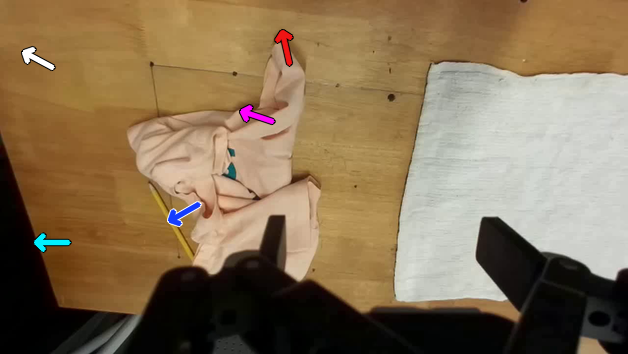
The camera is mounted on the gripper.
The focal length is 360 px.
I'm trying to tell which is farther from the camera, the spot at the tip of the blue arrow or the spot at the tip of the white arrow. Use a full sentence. Between the spot at the tip of the blue arrow and the spot at the tip of the white arrow, the greater distance from the camera belongs to the spot at the tip of the blue arrow.
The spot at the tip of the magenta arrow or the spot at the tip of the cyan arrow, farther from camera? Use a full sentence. Between the spot at the tip of the cyan arrow and the spot at the tip of the magenta arrow, the one that lies farther from the camera is the spot at the tip of the cyan arrow.
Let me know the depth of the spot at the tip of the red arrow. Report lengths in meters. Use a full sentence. The distance between the lens and the spot at the tip of the red arrow is 0.425 meters.
